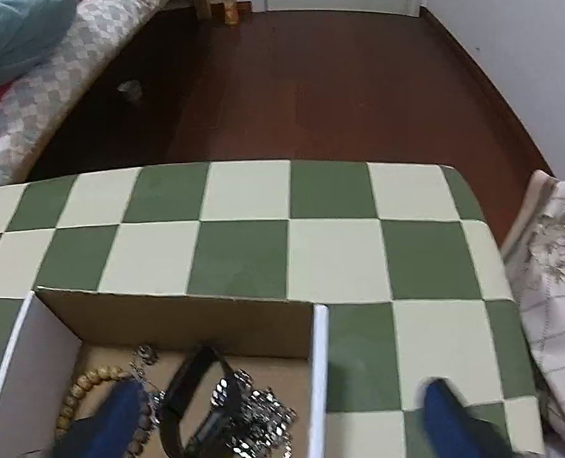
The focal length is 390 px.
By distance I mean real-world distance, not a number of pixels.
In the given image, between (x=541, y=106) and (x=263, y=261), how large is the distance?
1118 mm

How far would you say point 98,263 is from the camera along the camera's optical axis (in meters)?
0.31

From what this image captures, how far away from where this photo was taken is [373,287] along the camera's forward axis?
0.28 metres

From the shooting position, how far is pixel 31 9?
1.472ft

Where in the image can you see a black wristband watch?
[197, 415]

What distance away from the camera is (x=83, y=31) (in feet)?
2.41

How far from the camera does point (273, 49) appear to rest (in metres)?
1.61

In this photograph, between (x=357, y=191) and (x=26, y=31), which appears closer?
(x=357, y=191)

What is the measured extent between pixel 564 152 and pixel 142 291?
1.10 m

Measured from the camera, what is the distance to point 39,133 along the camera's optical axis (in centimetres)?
55.1

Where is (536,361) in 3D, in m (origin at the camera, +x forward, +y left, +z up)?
(0.495, -0.407, -0.197)

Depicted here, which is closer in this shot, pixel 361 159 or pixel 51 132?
pixel 51 132

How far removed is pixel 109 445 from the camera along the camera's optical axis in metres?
0.08

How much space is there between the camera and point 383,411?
220 millimetres

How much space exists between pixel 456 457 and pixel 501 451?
0.043 feet

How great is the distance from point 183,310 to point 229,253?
104mm

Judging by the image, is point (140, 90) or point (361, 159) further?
point (140, 90)

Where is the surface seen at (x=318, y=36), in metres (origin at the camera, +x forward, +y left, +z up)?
(1.711, -0.171, 0.942)
